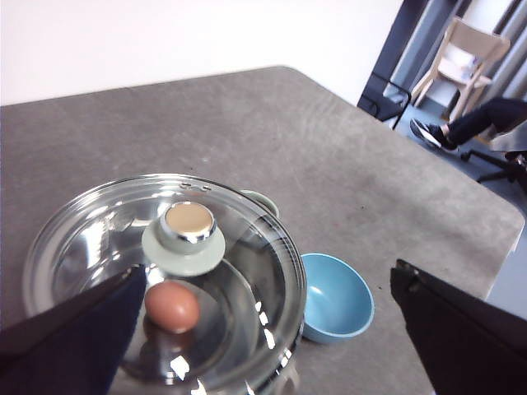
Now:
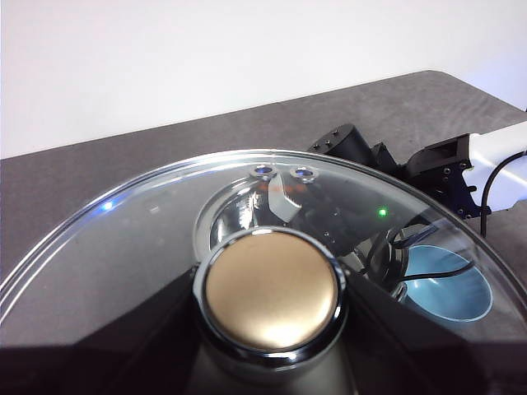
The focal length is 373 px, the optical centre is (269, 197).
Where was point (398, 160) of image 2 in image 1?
[265, 159]
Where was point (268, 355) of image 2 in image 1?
moved
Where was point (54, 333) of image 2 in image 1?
out of view
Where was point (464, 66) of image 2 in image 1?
[311, 64]
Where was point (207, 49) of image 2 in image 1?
[28, 14]
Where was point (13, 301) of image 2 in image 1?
out of view
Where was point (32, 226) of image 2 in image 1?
out of view
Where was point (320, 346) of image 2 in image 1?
moved
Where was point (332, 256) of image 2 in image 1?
moved
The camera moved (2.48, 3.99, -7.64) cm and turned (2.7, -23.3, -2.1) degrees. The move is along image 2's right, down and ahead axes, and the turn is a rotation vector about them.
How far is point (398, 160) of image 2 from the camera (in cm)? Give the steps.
Match in image 1: (265, 159)
Lens distortion: small
With the camera's turn undone = (265, 159) rotated by (-2.7, 23.3, 2.1) degrees = (426, 177)
Parallax in x = 426 - 398 = 28 px
Pixels from centre = 426 - 269 = 157 px
Depth = (focal length · move right - pixels from centre · move ahead) / parallax = (373 · 2.48 - 157 · (-7.64)) / 28 = (925.04 - (-1199.48)) / 28 = 2124.52 / 28 = 75.9 cm
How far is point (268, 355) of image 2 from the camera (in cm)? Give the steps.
Match in image 1: it moved, so can't triangulate
Depth ≈ 8.8 cm
